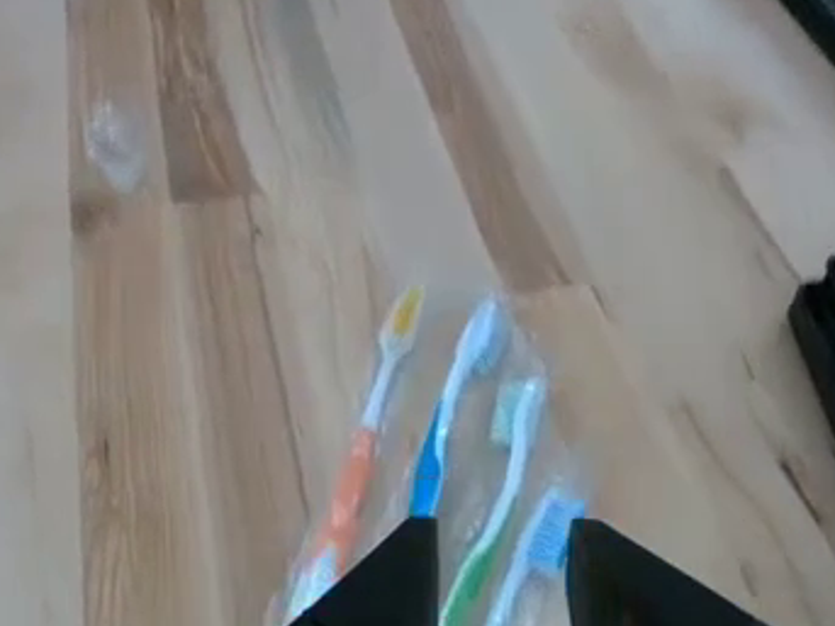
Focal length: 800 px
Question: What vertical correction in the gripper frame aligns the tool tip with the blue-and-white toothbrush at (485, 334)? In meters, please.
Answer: Move the gripper 0.027 meters down.

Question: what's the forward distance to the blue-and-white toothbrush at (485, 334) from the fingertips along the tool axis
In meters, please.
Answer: The blue-and-white toothbrush at (485, 334) is 0.215 meters ahead.

